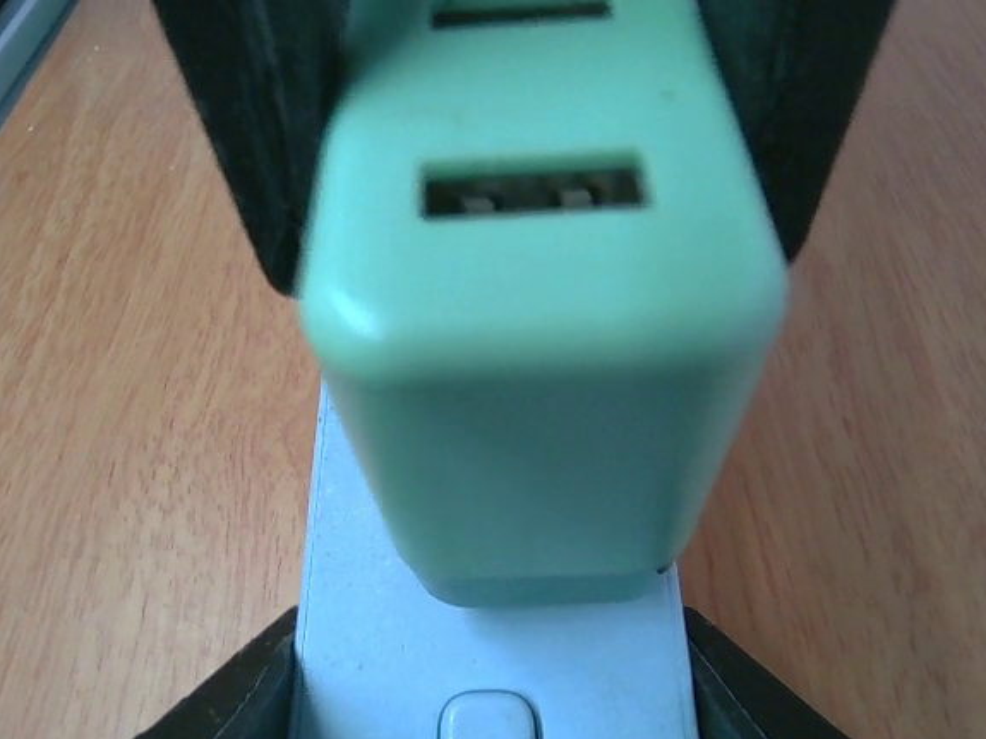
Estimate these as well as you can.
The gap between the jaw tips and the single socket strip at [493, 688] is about 2.4cm.
